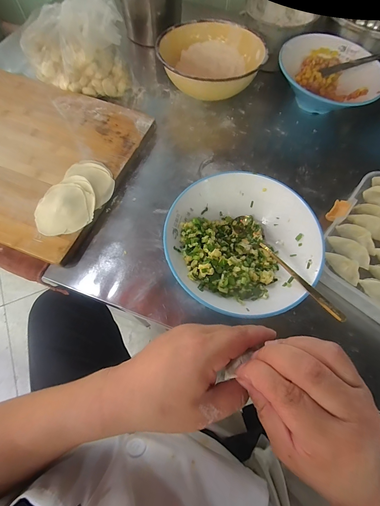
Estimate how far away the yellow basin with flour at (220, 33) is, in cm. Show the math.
Opposite edges: (156, 55), (267, 55)
True span ≈ 22.3 cm
Span in pixels = 267 - 156 = 111 px
Focal length ≈ 240 px
Distance = focal length · true span / span in pixels = 240 · 22.3 / 111 = 48.2 cm
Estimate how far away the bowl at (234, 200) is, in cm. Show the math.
Opposite edges: (162, 245), (324, 245)
True span ≈ 22.0 cm
Span in pixels = 324 - 162 = 162 px
Distance = focal length · true span / span in pixels = 240 · 22.0 / 162 = 32.6 cm
